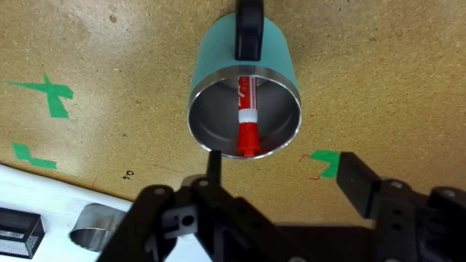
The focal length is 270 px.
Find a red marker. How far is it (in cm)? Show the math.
Pixel: (248, 139)
Opposite edges: (238, 116), (257, 116)
Size in pixels = 257 - 238 = 19 px
Physical size ≈ 1.6 cm
Distance from the camera = focal length × physical size / size in pixels = 270 × 1.6 / 19 = 22.7 cm
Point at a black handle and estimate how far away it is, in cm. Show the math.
Pixel: (245, 44)
Opposite edges: (235, 30), (263, 30)
Size in pixels = 263 - 235 = 28 px
Physical size ≈ 1.7 cm
Distance from the camera = focal length × physical size / size in pixels = 270 × 1.7 / 28 = 16.4 cm
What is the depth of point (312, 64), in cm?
29.1
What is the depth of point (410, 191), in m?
0.117
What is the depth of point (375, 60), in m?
0.284
